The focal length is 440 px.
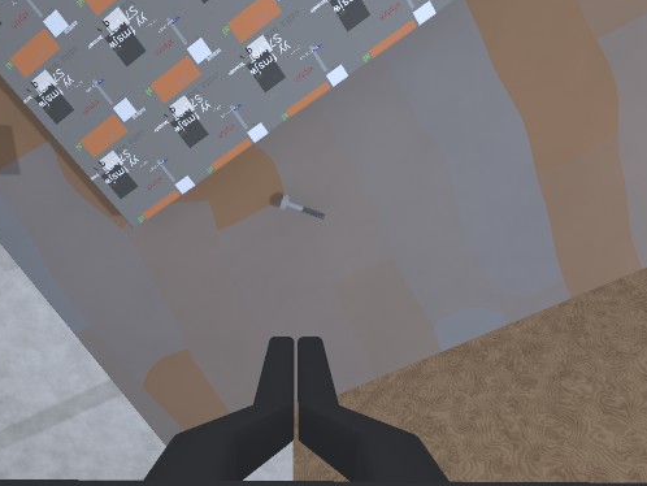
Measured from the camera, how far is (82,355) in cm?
106.6

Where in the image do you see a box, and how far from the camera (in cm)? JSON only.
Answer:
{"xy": [183, 24], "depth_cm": 21.6}

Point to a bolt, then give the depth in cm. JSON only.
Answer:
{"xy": [299, 207], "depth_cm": 27.7}

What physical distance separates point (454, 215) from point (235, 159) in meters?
0.15

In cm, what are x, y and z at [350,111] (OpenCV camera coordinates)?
(1.6, -8.0, 26.3)

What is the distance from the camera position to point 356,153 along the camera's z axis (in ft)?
0.90

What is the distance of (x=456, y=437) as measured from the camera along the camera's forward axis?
53.2cm

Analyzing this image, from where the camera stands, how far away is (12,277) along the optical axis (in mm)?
975

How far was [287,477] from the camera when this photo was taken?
1253 mm

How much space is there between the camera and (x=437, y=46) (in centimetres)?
25.2

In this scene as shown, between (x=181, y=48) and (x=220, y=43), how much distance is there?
0.02 m

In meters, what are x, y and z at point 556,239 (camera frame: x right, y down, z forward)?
(0.154, -0.003, 0.303)

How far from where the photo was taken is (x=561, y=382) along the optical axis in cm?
53.2

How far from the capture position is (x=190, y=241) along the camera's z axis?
28.8 cm

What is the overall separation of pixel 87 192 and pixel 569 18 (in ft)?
1.01
